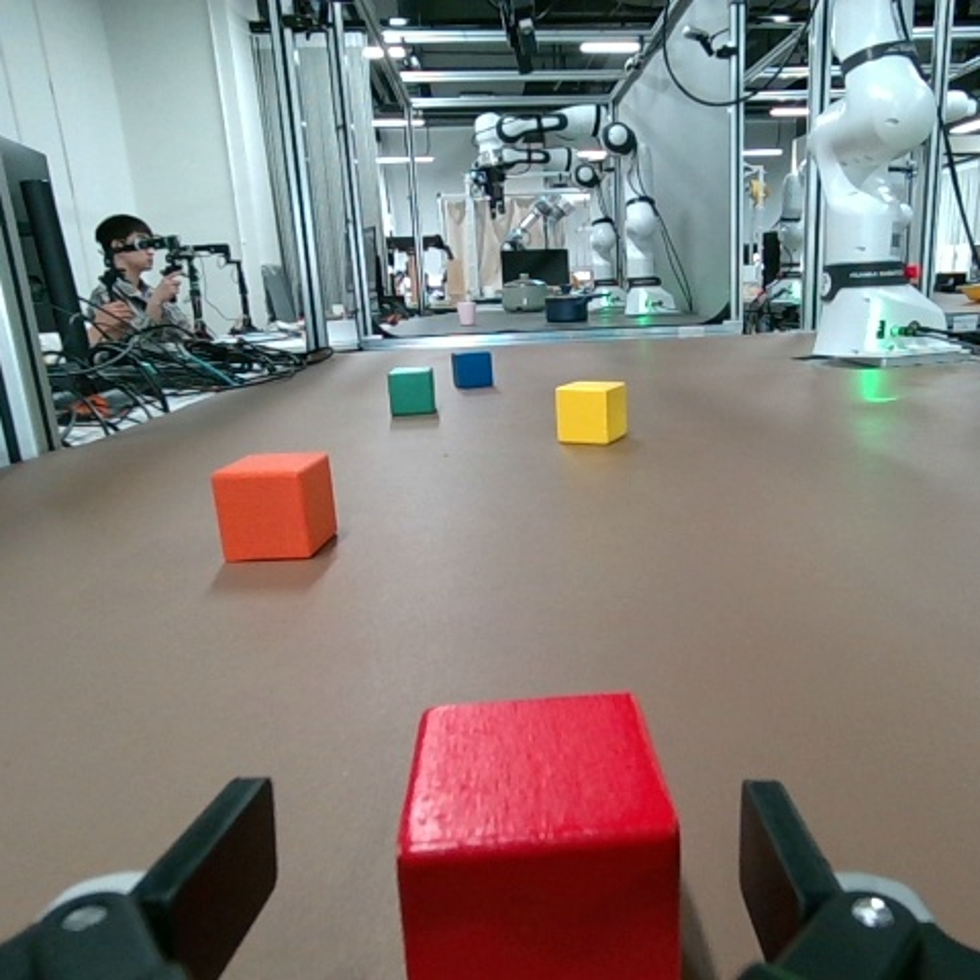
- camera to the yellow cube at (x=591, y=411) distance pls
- About 69.4 cm
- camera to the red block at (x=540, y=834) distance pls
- About 13.7 cm
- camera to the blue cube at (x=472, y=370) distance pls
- About 116.0 cm
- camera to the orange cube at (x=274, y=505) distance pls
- About 42.0 cm
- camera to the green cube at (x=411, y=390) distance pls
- About 92.8 cm
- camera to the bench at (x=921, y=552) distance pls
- About 40.1 cm
